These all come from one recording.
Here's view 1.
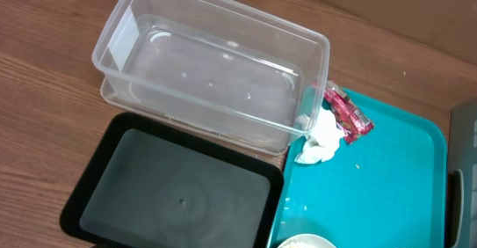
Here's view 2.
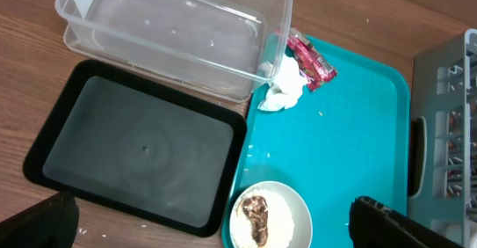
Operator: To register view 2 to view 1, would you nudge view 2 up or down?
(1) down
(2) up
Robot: 1
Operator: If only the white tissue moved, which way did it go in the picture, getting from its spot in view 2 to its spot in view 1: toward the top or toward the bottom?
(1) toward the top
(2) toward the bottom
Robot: 2
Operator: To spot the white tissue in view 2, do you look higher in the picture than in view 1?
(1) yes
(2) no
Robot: 1
